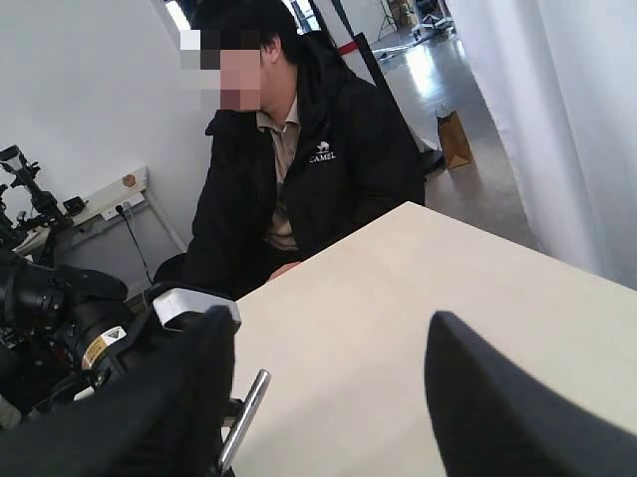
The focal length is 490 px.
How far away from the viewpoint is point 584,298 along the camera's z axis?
0.554 metres

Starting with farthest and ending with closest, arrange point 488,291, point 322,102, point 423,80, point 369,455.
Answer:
point 423,80
point 322,102
point 488,291
point 369,455

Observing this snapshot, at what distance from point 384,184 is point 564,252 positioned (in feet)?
1.292

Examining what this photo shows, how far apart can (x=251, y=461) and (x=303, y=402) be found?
0.087 m

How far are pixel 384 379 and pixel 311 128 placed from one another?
24.70 inches

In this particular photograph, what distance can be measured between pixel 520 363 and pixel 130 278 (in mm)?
2701

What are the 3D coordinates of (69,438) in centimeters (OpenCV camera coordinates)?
(-3.0, 2.4, 6.2)

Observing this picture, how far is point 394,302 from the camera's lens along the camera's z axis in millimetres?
700

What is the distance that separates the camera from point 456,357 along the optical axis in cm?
9.8

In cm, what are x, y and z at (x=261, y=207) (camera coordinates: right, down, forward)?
(-13.6, -7.4, 117.3)

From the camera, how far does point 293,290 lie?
86.2 cm

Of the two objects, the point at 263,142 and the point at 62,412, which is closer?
the point at 62,412

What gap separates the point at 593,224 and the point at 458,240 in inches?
14.98

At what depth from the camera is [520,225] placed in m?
2.113

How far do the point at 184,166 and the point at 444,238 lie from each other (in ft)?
8.045

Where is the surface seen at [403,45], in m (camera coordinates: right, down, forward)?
(0.910, -2.078, 5.228)

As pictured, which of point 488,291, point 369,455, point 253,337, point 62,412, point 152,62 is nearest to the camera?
point 62,412

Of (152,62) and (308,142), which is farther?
(152,62)

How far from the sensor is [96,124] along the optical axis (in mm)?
2750

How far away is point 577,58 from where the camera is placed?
0.788m

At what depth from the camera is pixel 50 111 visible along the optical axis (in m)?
2.650

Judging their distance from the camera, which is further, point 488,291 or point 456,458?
point 488,291

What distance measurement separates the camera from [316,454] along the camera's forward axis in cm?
52.7
